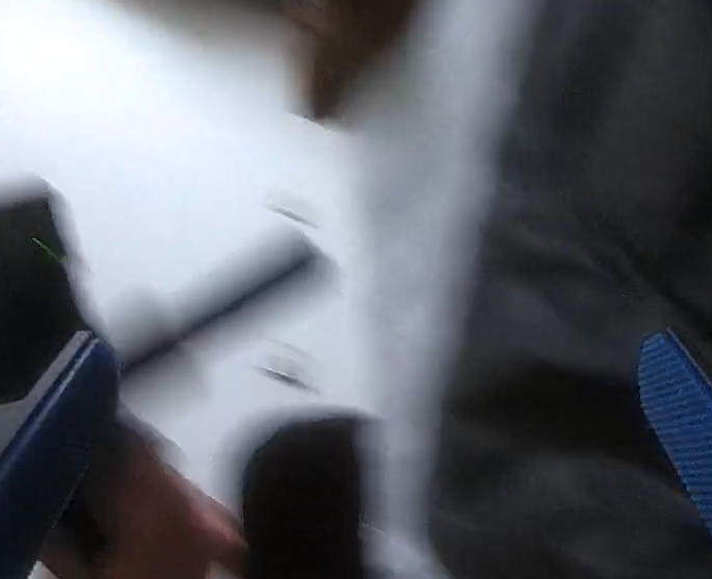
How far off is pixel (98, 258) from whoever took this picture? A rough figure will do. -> 1.3 m
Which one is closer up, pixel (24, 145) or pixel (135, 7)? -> pixel (24, 145)
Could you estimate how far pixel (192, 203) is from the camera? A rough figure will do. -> 1.6 m
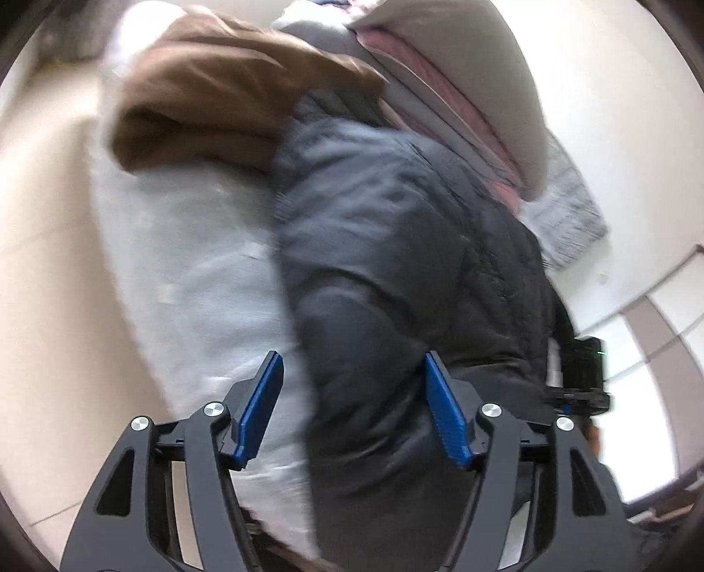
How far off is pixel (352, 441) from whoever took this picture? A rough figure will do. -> 0.1 m
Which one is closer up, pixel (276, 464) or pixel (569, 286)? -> pixel (276, 464)
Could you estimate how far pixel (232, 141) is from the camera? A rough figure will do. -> 0.2 m
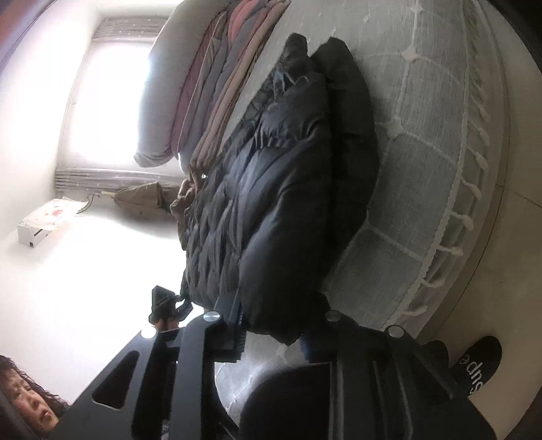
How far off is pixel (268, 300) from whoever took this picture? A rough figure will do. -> 0.1 m
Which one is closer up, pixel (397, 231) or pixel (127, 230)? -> pixel (397, 231)
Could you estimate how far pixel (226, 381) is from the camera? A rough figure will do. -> 0.3 m
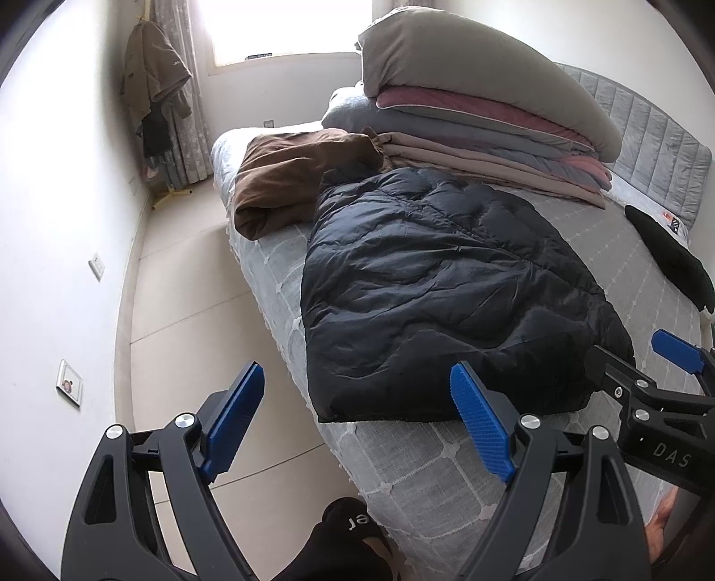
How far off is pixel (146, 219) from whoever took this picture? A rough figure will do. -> 1.4 m
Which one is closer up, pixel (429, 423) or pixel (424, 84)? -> pixel (429, 423)
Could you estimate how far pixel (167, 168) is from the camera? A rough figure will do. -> 1.6 m
